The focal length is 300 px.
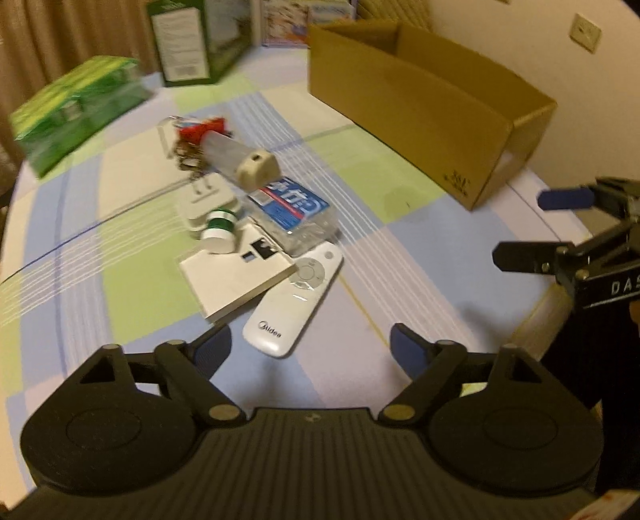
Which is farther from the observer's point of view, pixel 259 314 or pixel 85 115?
pixel 85 115

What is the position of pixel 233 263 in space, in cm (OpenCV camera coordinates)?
(-7.4, 0.8, 27.2)

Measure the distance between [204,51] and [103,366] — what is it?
1.823ft

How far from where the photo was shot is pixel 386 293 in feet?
0.866

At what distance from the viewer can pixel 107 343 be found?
22.3 centimetres

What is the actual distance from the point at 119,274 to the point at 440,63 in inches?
23.23

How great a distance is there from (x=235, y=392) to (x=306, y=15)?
29.13 inches

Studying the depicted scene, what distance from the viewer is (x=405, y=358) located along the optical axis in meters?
0.120

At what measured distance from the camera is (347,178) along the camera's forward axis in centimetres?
34.9

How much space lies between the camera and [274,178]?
31.8cm

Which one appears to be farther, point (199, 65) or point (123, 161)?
point (199, 65)

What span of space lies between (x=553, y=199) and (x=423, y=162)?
0.185 meters

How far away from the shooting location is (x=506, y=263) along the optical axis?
15.2 cm

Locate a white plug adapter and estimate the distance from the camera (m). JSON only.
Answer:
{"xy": [202, 200], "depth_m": 0.286}

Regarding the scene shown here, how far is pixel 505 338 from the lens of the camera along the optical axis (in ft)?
0.777

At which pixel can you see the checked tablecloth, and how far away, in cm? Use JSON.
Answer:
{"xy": [420, 256], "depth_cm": 28.8}

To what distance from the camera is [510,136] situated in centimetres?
22.7

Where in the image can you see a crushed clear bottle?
[294, 214]

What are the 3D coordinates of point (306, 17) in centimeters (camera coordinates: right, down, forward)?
(-1.5, -55.4, 53.7)

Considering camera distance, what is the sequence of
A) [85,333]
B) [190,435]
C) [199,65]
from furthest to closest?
[199,65] > [85,333] > [190,435]
